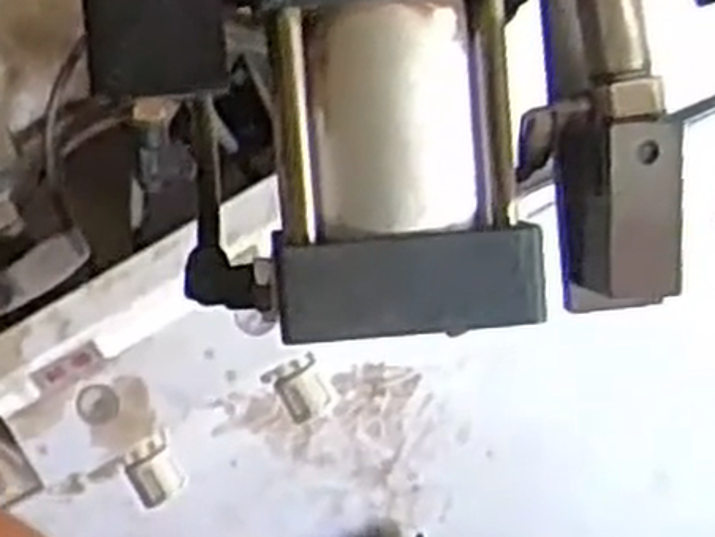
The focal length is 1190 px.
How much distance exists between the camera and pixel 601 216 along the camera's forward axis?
432 millimetres

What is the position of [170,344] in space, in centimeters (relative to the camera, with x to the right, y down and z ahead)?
(-10.1, 4.1, 63.4)

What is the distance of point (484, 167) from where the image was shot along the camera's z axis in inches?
13.55

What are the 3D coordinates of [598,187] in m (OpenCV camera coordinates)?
(0.082, -0.028, 0.430)

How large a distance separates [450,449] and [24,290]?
30.8 cm

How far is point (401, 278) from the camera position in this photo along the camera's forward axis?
0.333 m

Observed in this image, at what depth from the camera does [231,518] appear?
0.734m

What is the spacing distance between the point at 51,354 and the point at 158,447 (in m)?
0.088

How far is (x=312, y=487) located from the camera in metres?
0.733

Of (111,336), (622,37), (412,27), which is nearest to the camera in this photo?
(412,27)

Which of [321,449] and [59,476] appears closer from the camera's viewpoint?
[59,476]

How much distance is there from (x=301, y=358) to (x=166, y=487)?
108 mm

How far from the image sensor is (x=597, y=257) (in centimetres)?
43.8

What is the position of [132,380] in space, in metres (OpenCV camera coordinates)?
(-0.122, 0.061, 0.634)

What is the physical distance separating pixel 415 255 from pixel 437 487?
0.428 metres

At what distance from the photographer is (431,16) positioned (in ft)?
1.096

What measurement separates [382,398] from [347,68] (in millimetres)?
416

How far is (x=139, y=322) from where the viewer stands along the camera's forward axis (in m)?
0.626

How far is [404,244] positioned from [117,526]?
454 millimetres

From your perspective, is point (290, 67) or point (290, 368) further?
point (290, 368)

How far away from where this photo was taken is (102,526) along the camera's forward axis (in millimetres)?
723

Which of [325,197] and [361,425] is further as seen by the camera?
[361,425]

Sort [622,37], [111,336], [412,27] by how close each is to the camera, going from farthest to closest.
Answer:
[111,336]
[622,37]
[412,27]
